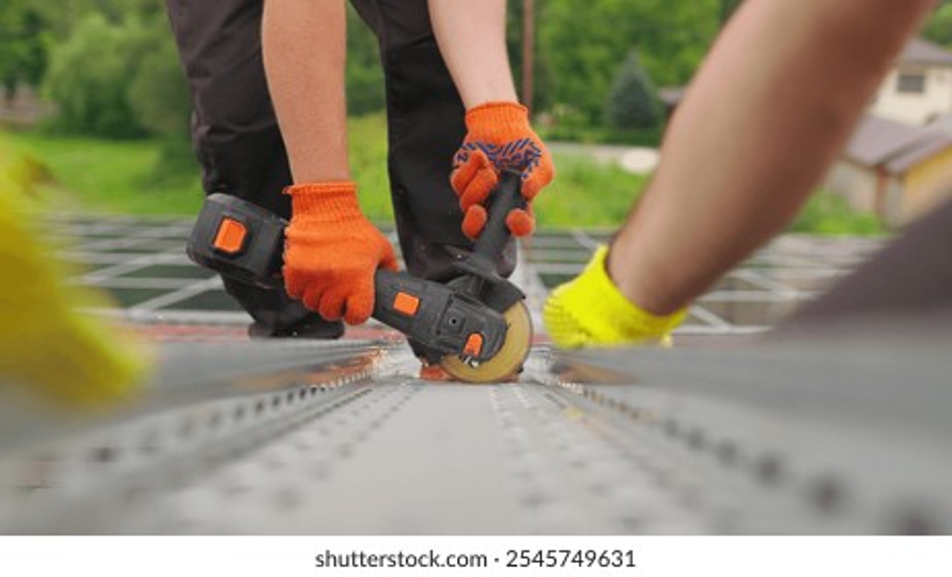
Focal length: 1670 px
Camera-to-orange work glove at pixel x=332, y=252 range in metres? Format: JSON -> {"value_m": 1.73}
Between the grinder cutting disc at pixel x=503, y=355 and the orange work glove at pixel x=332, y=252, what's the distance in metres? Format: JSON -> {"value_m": 0.23}
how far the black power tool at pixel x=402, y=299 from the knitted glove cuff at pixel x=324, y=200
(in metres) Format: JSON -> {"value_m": 0.13}
